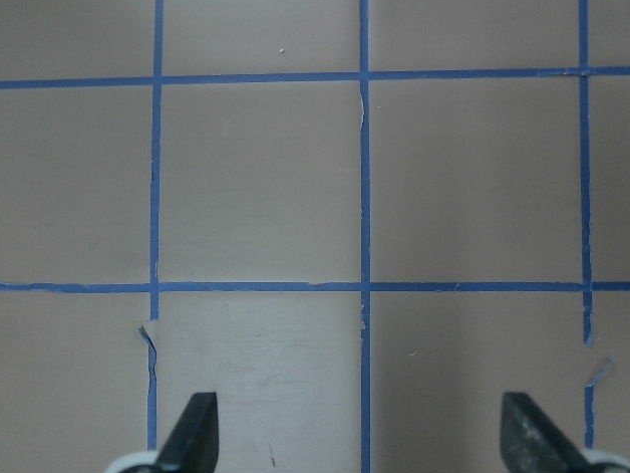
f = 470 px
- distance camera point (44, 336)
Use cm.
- 53.7 centimetres
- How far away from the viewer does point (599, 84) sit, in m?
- 0.512 metres
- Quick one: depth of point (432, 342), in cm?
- 51.2 centimetres
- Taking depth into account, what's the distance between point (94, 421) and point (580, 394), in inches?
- 21.3 inches
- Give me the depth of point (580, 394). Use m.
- 0.500 metres
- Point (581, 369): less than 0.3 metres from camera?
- no
